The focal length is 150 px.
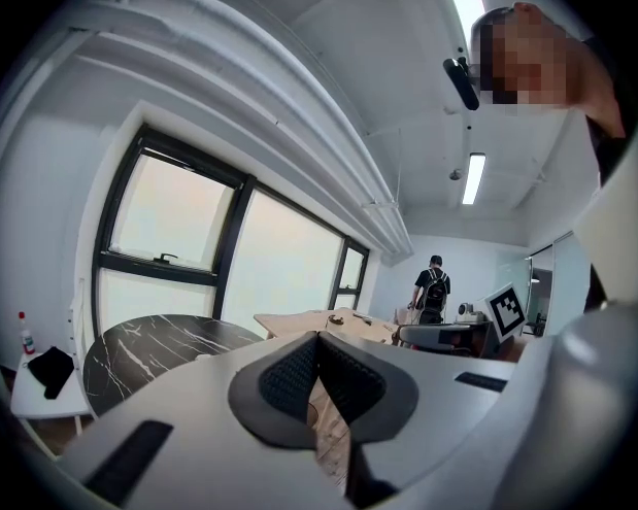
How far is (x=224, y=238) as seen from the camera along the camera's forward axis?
111.1 cm

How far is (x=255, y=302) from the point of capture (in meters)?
1.43

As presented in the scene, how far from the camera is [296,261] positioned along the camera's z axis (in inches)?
70.29

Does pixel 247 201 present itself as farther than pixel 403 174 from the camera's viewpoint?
No

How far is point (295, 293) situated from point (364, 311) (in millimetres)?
1633

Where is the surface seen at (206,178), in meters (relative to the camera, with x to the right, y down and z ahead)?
(-0.860, -0.587, 0.972)

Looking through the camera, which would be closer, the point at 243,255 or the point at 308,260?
the point at 243,255

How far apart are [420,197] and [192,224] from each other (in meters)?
4.13

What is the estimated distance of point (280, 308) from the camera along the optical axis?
65.90 inches

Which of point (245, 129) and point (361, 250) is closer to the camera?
point (245, 129)

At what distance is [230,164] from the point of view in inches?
40.56

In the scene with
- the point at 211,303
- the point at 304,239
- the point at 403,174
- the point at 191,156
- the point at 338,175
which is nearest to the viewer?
the point at 191,156

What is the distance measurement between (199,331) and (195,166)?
42.52 inches

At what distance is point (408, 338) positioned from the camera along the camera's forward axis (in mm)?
179

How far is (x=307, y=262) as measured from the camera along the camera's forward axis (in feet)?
6.30

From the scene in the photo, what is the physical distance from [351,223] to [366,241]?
667 mm

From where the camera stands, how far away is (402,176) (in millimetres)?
2703

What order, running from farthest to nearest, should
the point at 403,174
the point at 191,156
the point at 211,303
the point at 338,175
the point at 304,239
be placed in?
the point at 403,174
the point at 304,239
the point at 338,175
the point at 211,303
the point at 191,156

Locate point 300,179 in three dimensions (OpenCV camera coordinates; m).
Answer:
(-0.159, -0.648, 1.256)

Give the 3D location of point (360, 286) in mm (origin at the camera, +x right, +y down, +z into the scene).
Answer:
(806, 626, 2954)

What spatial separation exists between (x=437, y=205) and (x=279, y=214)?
3.78 metres

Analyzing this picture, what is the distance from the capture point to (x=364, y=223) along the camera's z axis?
87.19 inches

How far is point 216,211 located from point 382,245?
108.71 inches
